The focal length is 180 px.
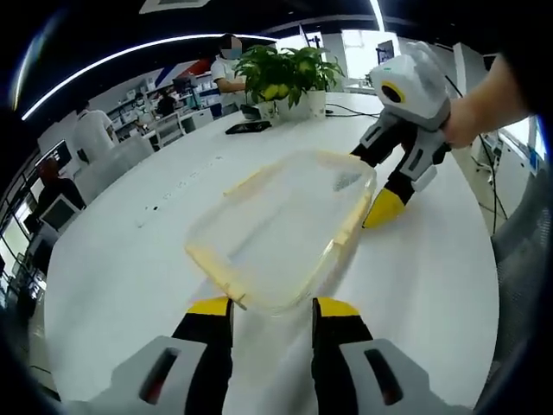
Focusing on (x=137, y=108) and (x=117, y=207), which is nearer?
(x=117, y=207)

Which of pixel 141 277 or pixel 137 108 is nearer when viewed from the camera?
pixel 141 277

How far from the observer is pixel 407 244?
166mm

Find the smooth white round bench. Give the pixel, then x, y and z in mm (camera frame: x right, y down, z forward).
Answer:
(130, 259), at (-230, 72, 223)

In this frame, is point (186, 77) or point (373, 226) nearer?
point (373, 226)

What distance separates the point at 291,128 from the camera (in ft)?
1.757

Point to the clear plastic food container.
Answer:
[281, 228]

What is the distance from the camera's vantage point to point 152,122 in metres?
2.910

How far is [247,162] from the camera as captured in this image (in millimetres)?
383

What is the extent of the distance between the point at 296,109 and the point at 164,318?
26.93 inches

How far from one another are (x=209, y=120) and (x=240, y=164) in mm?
3176

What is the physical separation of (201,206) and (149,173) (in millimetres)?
400

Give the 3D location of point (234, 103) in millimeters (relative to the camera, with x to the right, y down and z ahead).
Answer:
(-296, -866, 1209)

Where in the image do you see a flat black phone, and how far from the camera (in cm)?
(244, 127), 61.5 cm

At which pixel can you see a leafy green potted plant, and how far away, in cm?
(284, 77), 47.0 cm

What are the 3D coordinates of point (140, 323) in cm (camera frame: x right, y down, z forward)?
(-15.4, 12.6, 14.2)

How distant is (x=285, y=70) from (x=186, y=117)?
2904mm

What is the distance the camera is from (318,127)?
50.8 cm

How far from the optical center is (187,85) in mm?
3149

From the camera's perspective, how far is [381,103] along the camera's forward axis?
86.4 centimetres

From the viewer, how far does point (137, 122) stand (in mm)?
2794
